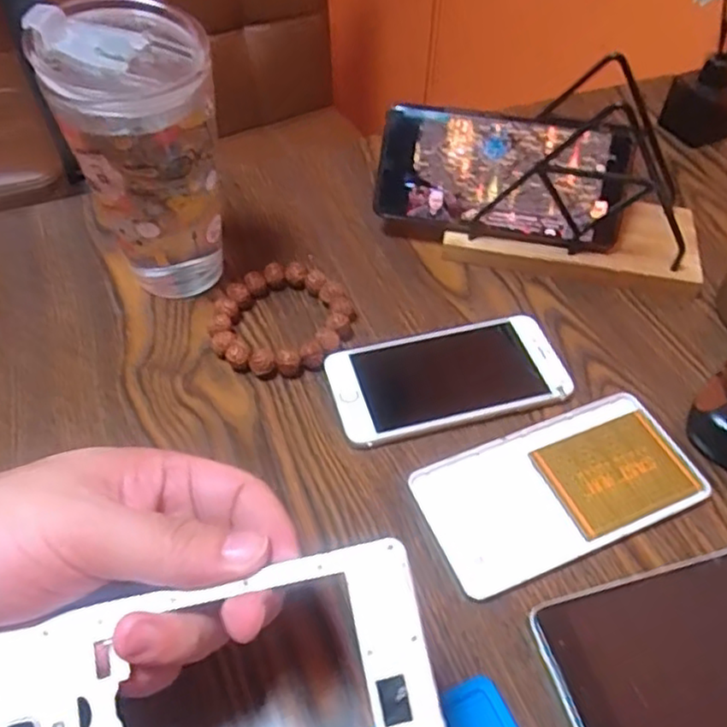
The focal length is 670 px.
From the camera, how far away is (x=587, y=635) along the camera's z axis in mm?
298

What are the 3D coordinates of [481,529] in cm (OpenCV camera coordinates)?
(5.9, 8.2, 33.3)

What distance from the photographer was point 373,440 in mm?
364

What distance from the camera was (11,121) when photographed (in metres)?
1.10

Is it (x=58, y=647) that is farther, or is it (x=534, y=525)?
(x=534, y=525)

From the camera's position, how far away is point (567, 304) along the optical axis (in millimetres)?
443

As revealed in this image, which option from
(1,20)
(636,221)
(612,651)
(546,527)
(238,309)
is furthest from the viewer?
(1,20)

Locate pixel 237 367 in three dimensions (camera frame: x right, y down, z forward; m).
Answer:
(-0.074, 0.002, 0.396)

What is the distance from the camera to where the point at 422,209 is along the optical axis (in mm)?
458

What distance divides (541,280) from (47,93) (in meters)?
0.31

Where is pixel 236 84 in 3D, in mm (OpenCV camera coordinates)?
(-206, -454, 1091)

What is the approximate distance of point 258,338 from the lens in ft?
1.40

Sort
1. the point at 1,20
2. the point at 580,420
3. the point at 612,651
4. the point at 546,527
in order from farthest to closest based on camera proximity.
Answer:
the point at 1,20
the point at 580,420
the point at 546,527
the point at 612,651

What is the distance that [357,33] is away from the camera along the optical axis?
1.22 meters

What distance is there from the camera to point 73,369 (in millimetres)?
397

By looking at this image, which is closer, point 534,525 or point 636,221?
point 534,525

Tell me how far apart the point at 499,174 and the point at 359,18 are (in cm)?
89.5

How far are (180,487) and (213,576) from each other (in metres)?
0.04

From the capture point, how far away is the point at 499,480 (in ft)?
1.15

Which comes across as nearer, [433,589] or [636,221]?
[433,589]

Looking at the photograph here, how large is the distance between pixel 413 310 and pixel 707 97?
1.082 feet

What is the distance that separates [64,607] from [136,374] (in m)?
0.20

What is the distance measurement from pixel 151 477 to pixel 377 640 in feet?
0.33
